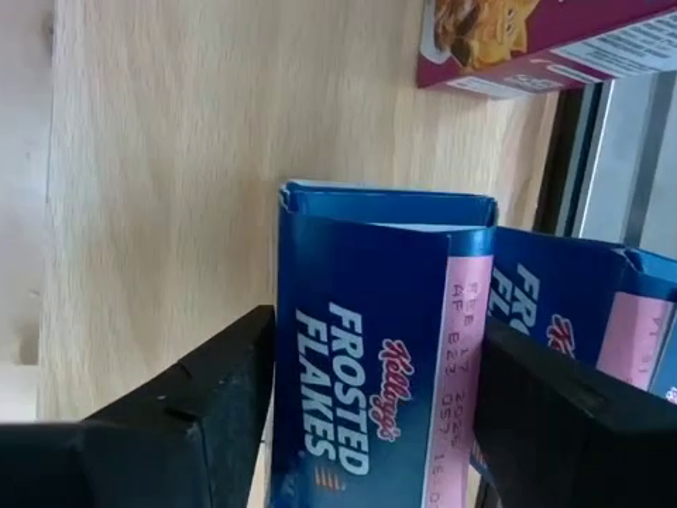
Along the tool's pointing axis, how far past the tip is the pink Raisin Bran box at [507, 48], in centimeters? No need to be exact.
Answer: 7 cm
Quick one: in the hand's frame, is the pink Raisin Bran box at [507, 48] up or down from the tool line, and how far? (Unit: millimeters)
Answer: 65 mm up
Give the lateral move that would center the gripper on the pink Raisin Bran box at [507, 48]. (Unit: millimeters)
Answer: 47 mm to the right
